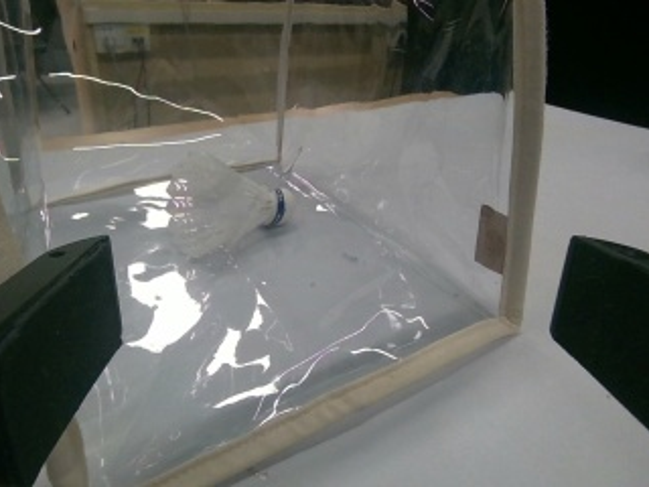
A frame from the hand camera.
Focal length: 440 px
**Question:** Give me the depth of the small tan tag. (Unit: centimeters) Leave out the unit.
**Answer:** 21.2

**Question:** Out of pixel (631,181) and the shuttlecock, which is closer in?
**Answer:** shuttlecock

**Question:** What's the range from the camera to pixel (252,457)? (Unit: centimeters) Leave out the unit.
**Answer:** 15.0

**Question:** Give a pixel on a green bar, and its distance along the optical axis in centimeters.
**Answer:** not in view

